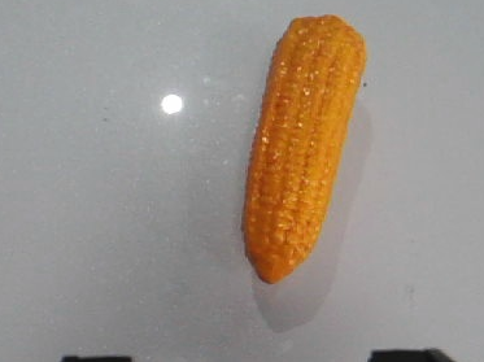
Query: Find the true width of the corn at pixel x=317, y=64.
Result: For the corn at pixel x=317, y=64, the width is 4.0 cm.
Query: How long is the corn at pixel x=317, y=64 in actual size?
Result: Along its longest axis, the corn at pixel x=317, y=64 measures 13.4 cm.
